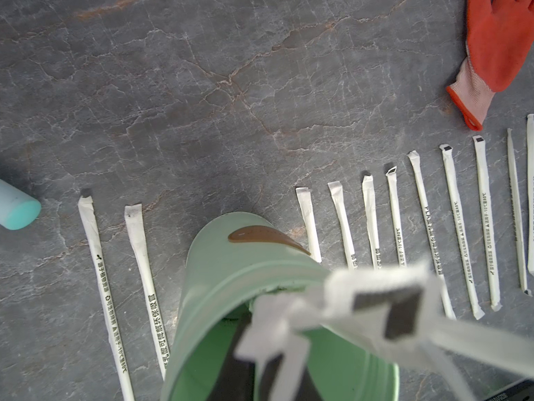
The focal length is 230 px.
Query: Suppose a cable pulls the light-blue tool handle located at [18, 211] and the red glove located at [506, 25] toward the lens at the same speed. Does the red glove located at [506, 25] arrive first?
Result: No
Query: If I poke the red glove located at [506, 25] on its right side, will it slide toward the centre of the photo?
Result: Yes
Query: Would sliding the red glove located at [506, 25] a little rightward in the image bring it nearer to the light-blue tool handle located at [18, 211]?
Result: No
Query: Sideways bump of the light-blue tool handle located at [18, 211] with the gripper: leading edge is right or left, camera view?
Result: Left
Query: With focus locked on the red glove located at [506, 25], does the light-blue tool handle located at [18, 211] sit behind the focus or in front of the focus?
Result: In front of the focus
